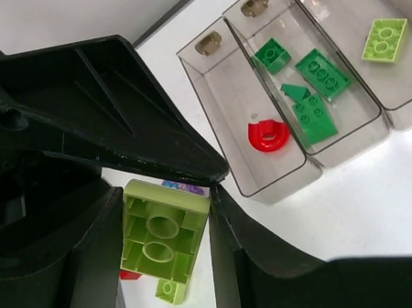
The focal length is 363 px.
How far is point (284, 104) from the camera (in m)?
0.435
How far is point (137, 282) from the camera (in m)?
0.499
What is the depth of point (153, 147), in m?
0.136
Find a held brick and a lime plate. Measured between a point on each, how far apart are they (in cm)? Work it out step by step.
Held brick: pixel (162, 239), depth ≈ 14.8 cm
Lime plate: pixel (385, 40), depth ≈ 37.1 cm
Gap across the image ≈ 26.4 cm
Depth gap = 37.1 - 14.8 = 22.3 cm
Distance = sqrt(gap across the image^2 + depth gap^2) = sqrt(26.4^2 + 22.3^2) = 34.6 cm
